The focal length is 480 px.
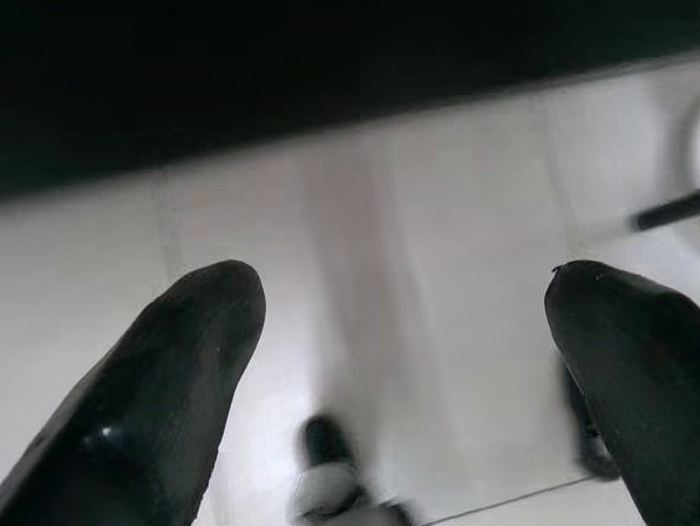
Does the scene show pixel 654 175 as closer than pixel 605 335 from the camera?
No

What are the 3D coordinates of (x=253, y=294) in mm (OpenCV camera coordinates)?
(-19, 6, 95)

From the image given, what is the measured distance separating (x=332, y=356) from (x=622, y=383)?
60.5 cm

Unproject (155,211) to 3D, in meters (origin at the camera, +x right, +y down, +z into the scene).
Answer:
(-0.292, -0.077, 0.726)

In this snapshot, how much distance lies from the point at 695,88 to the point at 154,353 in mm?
1043

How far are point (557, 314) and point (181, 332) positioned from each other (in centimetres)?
7.2

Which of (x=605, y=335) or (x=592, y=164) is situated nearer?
(x=605, y=335)

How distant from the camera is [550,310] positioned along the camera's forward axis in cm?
10.0

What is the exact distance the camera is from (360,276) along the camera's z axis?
0.69m

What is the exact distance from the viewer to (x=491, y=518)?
0.64m

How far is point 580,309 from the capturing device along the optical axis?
3.37 inches

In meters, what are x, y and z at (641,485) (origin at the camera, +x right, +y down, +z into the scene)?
(0.045, 0.034, 0.072)

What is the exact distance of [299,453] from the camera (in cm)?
63.9

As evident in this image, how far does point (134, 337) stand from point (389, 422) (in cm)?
62.7

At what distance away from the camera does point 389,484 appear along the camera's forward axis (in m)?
0.64

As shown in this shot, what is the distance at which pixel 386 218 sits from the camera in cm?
72.4

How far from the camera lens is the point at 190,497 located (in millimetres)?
72

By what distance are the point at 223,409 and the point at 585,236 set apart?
784mm

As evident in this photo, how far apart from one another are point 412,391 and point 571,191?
423 millimetres

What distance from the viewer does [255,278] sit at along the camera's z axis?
0.10 m

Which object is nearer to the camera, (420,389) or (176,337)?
(176,337)
